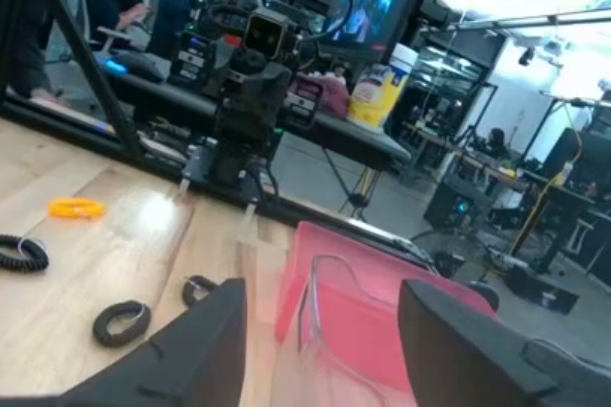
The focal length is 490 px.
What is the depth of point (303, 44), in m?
0.615
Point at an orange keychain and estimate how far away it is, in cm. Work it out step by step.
Position in the image: (68, 207)
Endpoints: (48, 207), (104, 207)
Size in the image = 104 - 48 = 56 px
Physical size ≈ 5.9 cm
Depth = focal length × physical size / size in the image = 490 × 5.9 / 56 = 51.6 cm
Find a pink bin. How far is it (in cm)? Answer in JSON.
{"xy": [357, 267], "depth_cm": 61.3}
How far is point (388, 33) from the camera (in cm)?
100.0
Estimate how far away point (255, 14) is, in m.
0.565
